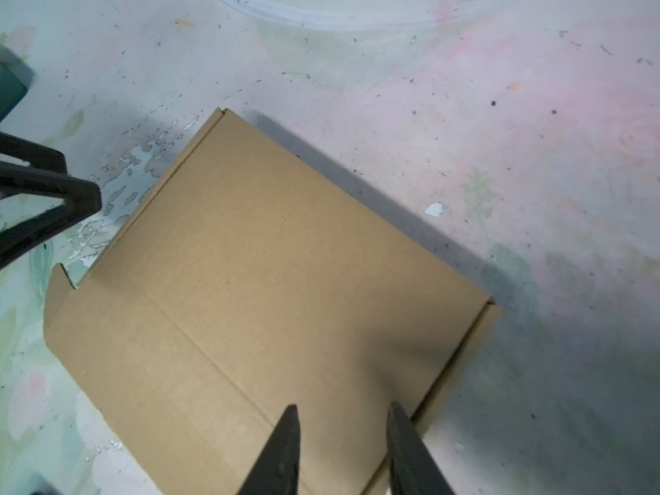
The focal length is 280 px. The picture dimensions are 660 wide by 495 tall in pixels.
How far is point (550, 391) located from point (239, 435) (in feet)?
0.577

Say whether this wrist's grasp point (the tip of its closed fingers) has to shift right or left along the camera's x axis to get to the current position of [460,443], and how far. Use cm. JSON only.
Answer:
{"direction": "right", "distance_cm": 7.4}

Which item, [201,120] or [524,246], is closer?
[524,246]

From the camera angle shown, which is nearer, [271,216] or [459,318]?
[459,318]

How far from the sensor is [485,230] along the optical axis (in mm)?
184

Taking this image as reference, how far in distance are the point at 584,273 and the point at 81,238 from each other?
1.219ft

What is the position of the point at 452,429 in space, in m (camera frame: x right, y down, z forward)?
(0.073, 0.101, 0.159)

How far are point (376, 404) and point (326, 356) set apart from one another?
32 millimetres

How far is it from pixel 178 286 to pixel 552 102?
0.907 ft

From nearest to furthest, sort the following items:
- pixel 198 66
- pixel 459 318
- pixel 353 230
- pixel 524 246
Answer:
pixel 459 318
pixel 353 230
pixel 524 246
pixel 198 66

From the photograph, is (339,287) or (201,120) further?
(201,120)

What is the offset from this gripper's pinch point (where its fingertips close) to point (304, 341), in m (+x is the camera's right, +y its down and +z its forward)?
(-0.016, -0.007, 0.053)

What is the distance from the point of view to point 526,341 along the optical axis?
0.164 metres

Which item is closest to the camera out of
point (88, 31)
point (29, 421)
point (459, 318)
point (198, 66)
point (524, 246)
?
point (459, 318)

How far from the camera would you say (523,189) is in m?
0.186

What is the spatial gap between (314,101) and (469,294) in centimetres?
18.3

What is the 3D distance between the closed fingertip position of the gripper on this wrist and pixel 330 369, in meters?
0.048

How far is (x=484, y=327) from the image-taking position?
0.134 m

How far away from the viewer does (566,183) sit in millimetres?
182

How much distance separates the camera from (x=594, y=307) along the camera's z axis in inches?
6.36

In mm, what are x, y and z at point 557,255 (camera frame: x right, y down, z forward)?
(145, 5, 172)

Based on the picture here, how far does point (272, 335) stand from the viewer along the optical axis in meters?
0.149

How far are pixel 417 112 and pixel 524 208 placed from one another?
100 millimetres

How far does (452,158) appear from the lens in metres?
0.200

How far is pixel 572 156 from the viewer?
0.186m

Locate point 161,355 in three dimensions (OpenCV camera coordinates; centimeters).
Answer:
(-9.5, 5.7, 15.8)

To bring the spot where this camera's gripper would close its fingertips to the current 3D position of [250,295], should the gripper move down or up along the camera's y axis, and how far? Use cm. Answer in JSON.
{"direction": "up", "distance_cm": 2.9}
